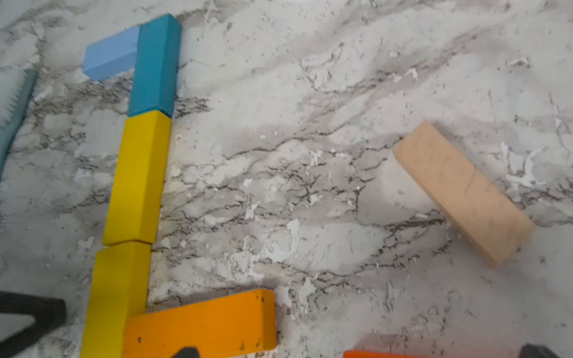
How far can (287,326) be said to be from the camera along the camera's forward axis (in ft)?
0.597

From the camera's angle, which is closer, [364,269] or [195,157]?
[364,269]

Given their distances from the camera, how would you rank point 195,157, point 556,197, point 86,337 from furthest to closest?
point 195,157, point 86,337, point 556,197

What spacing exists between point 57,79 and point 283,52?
0.247 meters

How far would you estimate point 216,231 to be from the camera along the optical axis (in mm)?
226

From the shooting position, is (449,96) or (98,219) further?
(98,219)

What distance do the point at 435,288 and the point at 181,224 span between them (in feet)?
0.551

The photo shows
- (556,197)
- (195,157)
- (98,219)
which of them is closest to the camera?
(556,197)

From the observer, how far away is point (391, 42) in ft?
0.705

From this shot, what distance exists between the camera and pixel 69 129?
0.337 meters

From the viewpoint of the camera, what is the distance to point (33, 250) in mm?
297

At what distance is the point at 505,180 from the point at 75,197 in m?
0.311

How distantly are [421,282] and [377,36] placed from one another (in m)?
0.156

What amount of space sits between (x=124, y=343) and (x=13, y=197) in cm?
19.9

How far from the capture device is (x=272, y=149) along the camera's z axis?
8.98 inches

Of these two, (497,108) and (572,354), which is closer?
(572,354)

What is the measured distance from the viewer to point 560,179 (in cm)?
14.1

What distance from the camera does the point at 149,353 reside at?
19.9 cm

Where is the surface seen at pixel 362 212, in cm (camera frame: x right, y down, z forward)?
(4.5, 1.8, 18.4)

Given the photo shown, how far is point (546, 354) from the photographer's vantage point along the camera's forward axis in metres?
0.074

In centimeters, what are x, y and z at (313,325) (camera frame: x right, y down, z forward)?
(1.6, 7.2, 17.6)

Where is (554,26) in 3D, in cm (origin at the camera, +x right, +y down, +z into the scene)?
(15.6, -8.4, 16.7)

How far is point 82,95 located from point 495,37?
1.151ft
